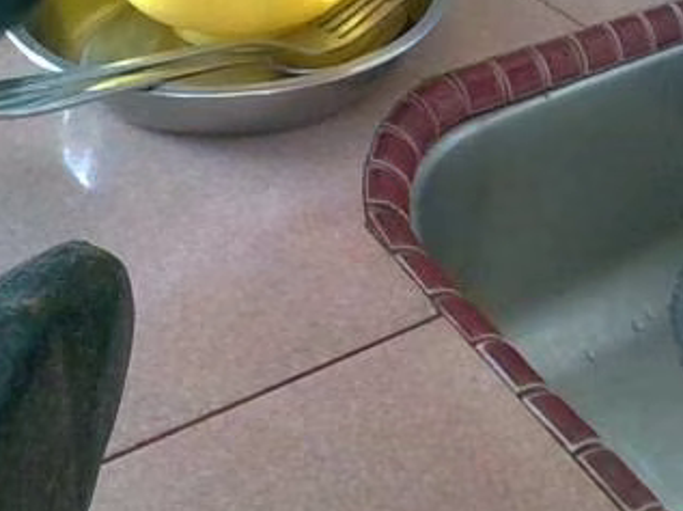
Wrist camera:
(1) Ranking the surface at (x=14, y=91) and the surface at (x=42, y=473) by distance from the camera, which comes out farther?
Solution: the surface at (x=14, y=91)
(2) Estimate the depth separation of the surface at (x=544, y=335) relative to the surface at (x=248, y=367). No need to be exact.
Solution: 194 millimeters
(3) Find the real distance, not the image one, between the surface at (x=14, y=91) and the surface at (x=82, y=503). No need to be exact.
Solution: 184 millimeters
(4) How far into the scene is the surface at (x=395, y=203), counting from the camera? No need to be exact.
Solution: 271 millimeters
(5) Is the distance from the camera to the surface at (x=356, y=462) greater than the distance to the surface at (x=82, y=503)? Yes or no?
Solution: yes
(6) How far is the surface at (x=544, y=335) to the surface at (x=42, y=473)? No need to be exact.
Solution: 361 millimeters
